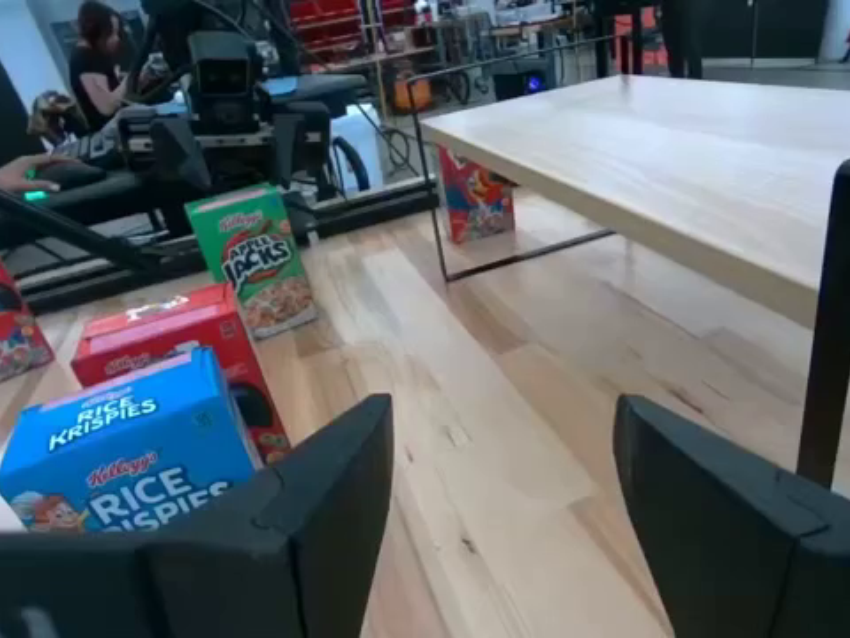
- the green cereal box at x=239, y=220 camera range: 0.462 m
- the blue box at x=124, y=452 along-axis distance ahead of gripper: 0.078 m
- the blue box at x=124, y=452 side relative to gripper (left/right): left
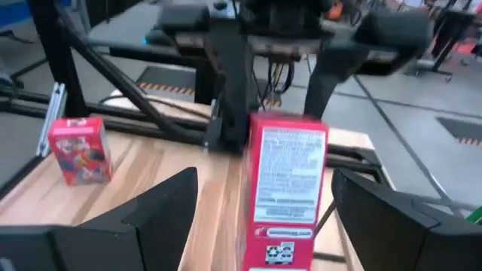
- the red box at x=77, y=139 camera range: 0.389 m
- the red box at x=77, y=139 side relative to gripper (left/right): left
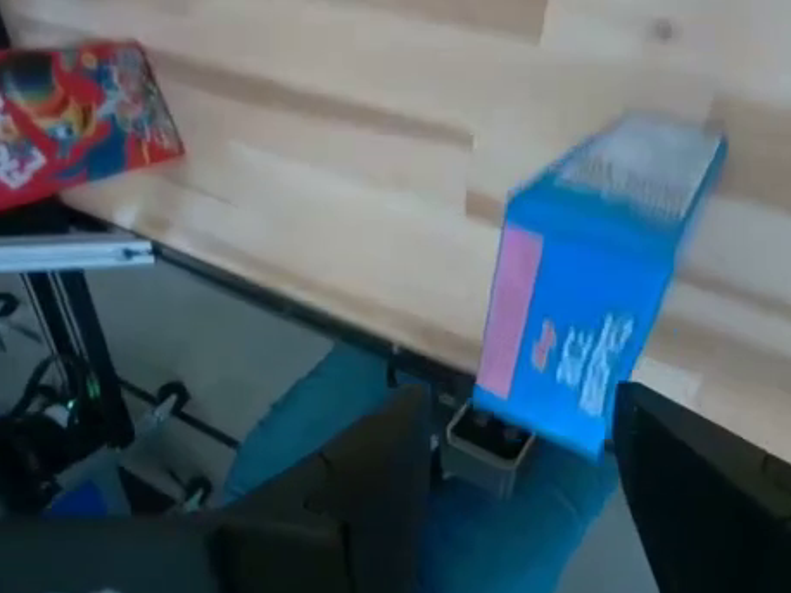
- the red cereal box at x=38, y=120 camera range: 0.295 m
- the red cereal box at x=38, y=120 side relative to gripper (left/right): left
